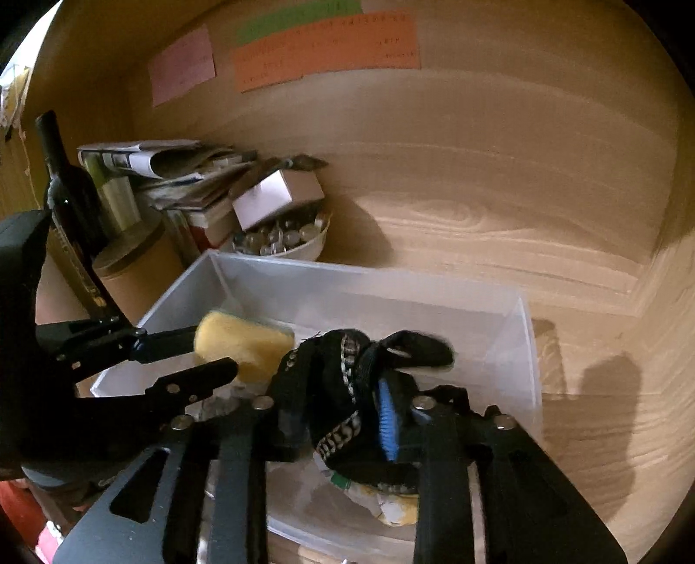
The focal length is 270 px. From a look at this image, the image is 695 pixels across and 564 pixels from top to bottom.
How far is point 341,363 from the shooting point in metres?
0.107

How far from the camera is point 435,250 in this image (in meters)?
0.290

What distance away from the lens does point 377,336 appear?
0.704 feet

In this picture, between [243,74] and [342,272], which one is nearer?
[342,272]

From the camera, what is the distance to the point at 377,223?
0.297 metres

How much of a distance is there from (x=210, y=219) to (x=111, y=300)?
15.6 cm

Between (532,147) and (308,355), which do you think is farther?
(532,147)

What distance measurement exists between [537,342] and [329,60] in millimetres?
329

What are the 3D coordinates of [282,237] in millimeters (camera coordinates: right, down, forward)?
(-55, -49, 249)

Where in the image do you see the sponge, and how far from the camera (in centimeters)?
[243,342], 15.9 centimeters

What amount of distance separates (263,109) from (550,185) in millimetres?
314

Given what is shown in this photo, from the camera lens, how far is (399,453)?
64 millimetres

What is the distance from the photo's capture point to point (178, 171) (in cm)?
22.6

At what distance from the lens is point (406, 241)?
29.8 cm

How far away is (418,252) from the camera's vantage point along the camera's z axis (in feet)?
0.986

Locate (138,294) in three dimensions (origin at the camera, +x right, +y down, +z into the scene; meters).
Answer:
(-0.182, 0.006, 0.193)

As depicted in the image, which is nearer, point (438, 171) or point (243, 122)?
point (438, 171)

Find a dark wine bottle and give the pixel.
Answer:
(69, 195)

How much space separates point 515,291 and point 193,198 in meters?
0.281
